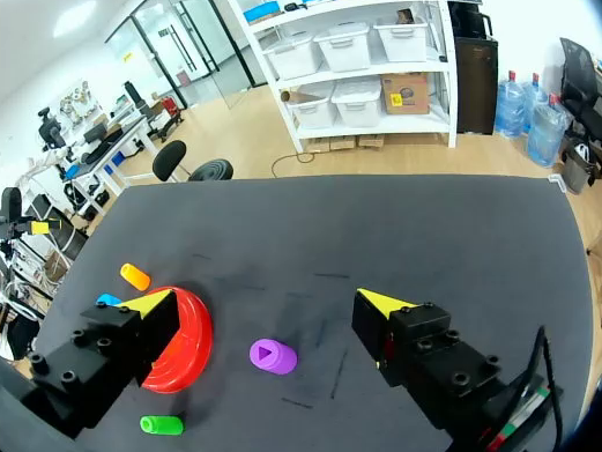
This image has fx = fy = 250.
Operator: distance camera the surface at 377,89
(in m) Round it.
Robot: The surface at 377,89 sits about 1.27 metres away.
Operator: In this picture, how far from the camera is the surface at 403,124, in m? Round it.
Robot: Maybe 1.37 metres.
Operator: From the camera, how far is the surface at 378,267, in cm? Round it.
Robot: Roughly 29 centimetres.
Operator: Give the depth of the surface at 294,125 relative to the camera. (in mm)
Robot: 1580 millimetres.
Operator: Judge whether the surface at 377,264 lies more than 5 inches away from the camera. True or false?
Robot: true
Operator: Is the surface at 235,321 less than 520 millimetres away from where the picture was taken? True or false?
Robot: true
